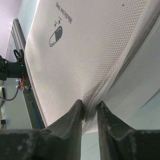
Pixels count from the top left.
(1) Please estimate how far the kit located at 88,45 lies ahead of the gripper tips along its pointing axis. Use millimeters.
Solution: About 47 millimetres.
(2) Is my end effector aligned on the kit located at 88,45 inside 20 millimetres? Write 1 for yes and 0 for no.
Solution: 0
